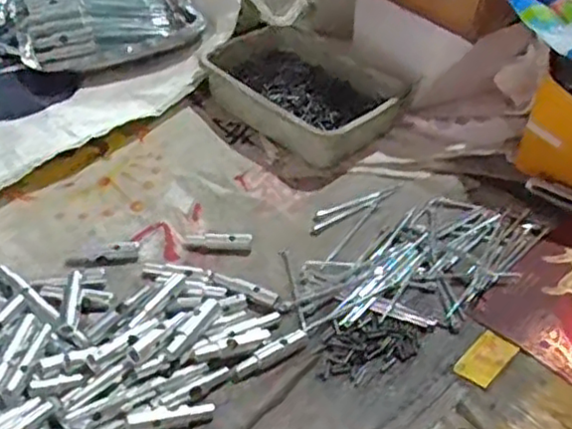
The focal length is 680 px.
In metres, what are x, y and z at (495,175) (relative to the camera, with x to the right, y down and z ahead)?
(0.184, -0.034, 0.588)

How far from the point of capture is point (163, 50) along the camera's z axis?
689 millimetres

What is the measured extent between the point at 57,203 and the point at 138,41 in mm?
208

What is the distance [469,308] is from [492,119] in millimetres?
234

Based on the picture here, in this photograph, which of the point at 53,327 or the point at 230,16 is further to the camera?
the point at 230,16

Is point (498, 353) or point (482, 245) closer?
point (498, 353)

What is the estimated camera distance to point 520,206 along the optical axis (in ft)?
1.807

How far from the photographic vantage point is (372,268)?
0.492 m

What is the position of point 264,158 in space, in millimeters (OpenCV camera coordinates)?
(-19, -49, 599)

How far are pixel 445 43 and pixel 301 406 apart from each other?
1.204 ft

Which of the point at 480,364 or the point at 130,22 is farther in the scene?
the point at 130,22

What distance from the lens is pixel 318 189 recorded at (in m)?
0.583

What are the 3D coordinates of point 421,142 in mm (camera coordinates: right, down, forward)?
(129, -68, 641)

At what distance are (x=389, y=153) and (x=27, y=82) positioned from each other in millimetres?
361

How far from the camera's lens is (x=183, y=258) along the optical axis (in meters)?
0.510

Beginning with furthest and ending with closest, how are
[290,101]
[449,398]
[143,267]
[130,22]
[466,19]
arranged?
[130,22] → [290,101] → [466,19] → [143,267] → [449,398]

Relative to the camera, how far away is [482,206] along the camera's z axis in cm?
56.2

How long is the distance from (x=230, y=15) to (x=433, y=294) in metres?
0.368

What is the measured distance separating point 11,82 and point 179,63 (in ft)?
0.530

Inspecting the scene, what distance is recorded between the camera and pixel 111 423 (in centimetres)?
39.2

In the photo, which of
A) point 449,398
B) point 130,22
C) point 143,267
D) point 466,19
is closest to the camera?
point 449,398

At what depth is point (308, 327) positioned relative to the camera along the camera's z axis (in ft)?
1.493

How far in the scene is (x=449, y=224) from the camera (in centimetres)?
53.9
